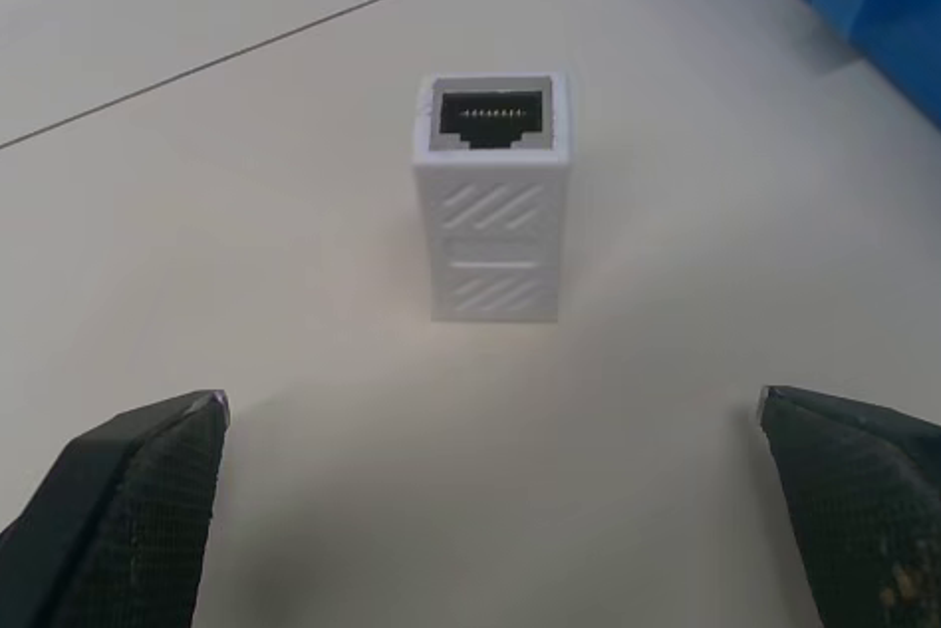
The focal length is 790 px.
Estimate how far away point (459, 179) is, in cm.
10.3
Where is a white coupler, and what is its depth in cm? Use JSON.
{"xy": [491, 197], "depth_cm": 10.5}
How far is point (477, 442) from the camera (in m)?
0.115
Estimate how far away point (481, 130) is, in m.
0.104
